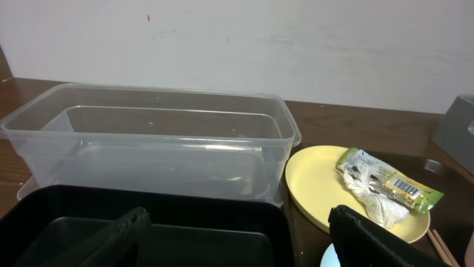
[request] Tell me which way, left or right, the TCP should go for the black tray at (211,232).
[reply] Left
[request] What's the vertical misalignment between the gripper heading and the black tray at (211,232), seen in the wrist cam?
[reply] Down: 147 mm
